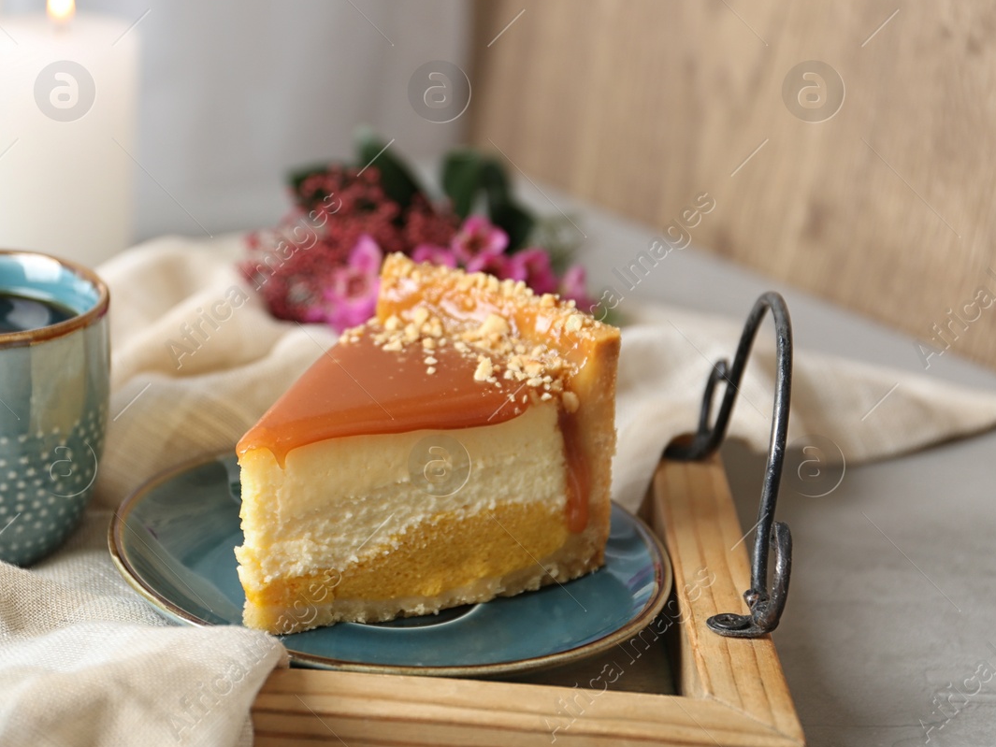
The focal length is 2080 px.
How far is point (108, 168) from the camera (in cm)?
84.7
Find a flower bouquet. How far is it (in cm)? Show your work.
Pixel: (399, 222)
Opposite edges: (250, 246), (558, 224)
Apparent span = sqrt((558 - 250)**2 + (246 - 224)**2) = 309 px
Actual span ~ 12.4 cm
Depth = focal length * actual span / apparent span = 2080 * 12.4 / 309 = 83.5 cm
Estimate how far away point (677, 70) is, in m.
1.00
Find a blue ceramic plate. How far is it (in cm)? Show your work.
Pixel: (449, 640)
Opposite edges: (112, 546), (642, 627)
Apparent span = sqrt((642 - 112)**2 + (627 - 546)**2) = 536 px
Actual span ~ 15.4 cm
Depth = focal length * actual span / apparent span = 2080 * 15.4 / 536 = 59.8 cm
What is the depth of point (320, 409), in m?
0.58
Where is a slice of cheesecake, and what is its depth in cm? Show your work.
Pixel: (432, 455)
Opposite edges: (244, 590), (615, 329)
Apparent span = sqrt((615 - 244)**2 + (590 - 329)**2) = 454 px
Actual span ~ 13.1 cm
Depth = focal length * actual span / apparent span = 2080 * 13.1 / 454 = 60.0 cm
